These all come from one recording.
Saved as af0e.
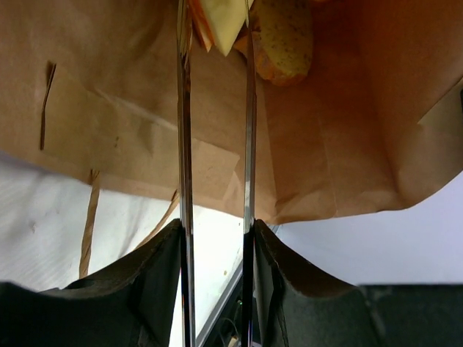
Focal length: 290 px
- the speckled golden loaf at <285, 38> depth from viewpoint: 29.6 centimeters
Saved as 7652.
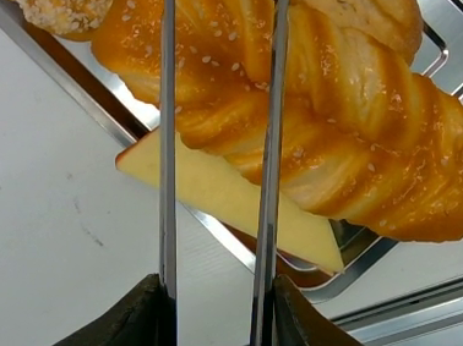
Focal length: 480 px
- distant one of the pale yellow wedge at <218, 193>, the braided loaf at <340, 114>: the pale yellow wedge
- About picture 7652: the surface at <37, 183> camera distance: 37.4 centimeters
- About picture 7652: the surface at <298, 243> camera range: 28.4 centimeters
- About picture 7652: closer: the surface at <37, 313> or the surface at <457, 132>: the surface at <457, 132>
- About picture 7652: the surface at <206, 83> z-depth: 23.3 centimeters
